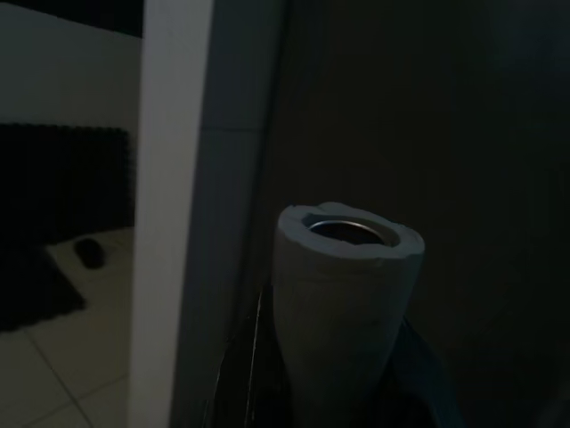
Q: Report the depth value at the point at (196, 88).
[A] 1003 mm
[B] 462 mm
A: B
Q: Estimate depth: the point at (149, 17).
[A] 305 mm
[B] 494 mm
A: B
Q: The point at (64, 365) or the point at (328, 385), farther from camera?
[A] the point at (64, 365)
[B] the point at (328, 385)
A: A
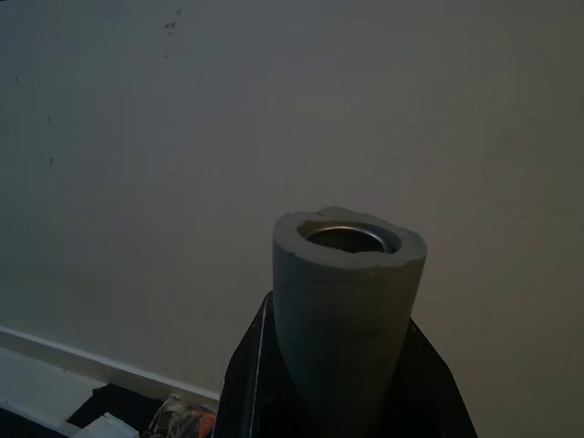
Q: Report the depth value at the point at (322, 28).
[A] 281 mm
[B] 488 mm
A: B
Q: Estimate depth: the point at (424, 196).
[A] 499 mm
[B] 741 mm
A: A
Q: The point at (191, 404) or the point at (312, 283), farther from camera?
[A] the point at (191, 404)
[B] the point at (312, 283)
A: A
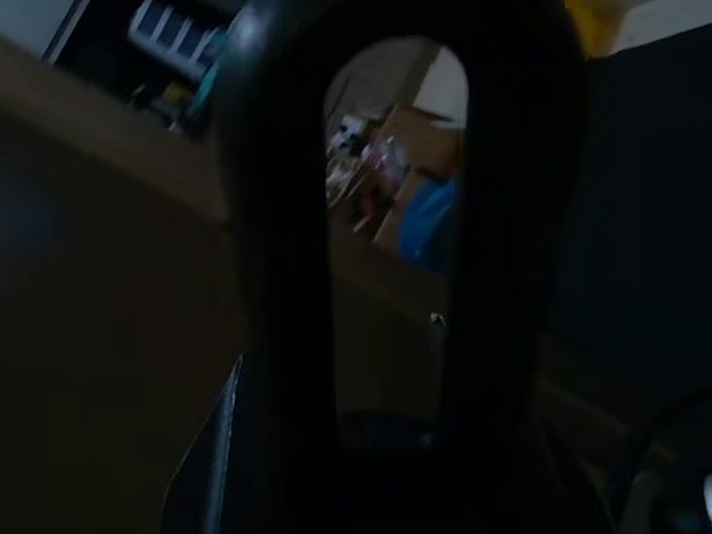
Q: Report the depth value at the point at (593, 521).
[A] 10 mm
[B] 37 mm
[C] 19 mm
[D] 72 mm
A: D
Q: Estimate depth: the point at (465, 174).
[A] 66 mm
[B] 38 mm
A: A
